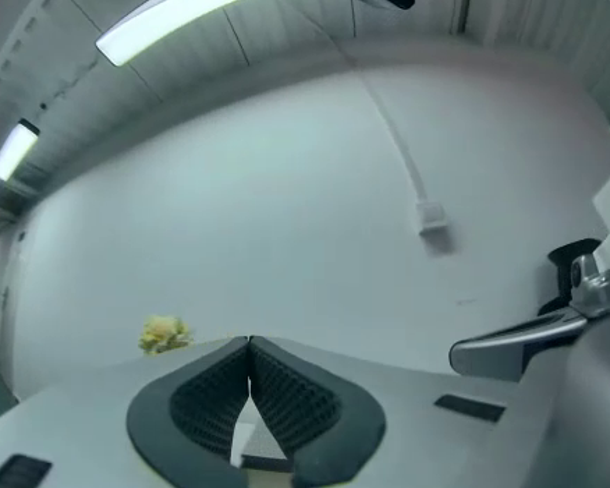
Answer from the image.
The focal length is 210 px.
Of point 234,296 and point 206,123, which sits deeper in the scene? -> Ranking point 234,296 and point 206,123 by depth, the farther comes out as point 206,123.
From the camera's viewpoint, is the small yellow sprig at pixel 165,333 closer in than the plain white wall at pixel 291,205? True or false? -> True.
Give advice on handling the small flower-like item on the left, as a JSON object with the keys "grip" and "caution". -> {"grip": "close gently around the base or stem", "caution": "avoid squeezing or crushing the delicate petals and leaves"}
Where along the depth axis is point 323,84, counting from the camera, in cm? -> Measured from the camera, point 323,84 is 95.3 cm away.
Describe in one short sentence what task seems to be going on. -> A gripper is being held over a pale work surface, perhaps to pick something up from it.
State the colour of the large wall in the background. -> White, with a slight green tint
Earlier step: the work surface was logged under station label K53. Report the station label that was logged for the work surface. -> K53
